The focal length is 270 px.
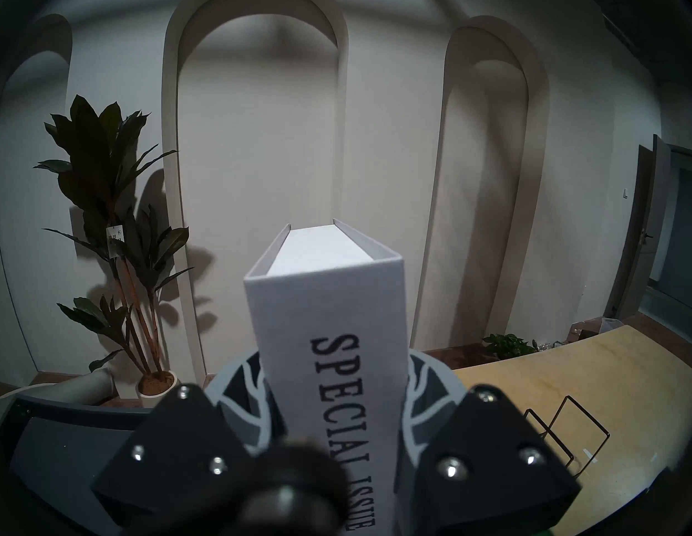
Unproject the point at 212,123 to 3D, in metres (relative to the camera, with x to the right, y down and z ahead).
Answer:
(-0.650, -0.707, 1.216)

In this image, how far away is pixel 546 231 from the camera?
1690 millimetres

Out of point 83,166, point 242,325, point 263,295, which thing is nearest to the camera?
point 263,295

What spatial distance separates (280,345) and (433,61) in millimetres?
1580

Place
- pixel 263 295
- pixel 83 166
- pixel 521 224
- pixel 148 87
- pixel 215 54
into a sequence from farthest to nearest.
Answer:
pixel 521 224, pixel 215 54, pixel 148 87, pixel 83 166, pixel 263 295

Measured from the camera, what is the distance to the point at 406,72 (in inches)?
46.38

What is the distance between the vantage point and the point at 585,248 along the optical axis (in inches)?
73.40

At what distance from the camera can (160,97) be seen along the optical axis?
0.962 meters

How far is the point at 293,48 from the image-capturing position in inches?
46.60

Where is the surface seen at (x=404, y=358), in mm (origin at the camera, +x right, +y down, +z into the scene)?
(19, 30, 88)

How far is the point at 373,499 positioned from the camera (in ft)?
0.344

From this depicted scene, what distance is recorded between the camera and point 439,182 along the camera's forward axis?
5.284ft

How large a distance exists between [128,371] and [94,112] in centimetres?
136.2

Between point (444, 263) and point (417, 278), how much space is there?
36.2cm

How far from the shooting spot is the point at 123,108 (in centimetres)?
92.9

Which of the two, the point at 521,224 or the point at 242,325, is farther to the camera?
the point at 521,224

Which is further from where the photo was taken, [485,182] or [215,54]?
[485,182]

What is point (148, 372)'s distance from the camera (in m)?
1.254

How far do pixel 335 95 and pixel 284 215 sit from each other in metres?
0.676

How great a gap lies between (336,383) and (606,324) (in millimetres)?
3017

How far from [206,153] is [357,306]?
1483 millimetres

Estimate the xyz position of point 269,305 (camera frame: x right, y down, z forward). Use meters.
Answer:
(-0.022, 0.011, 0.076)

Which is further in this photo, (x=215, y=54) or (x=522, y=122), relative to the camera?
(x=522, y=122)
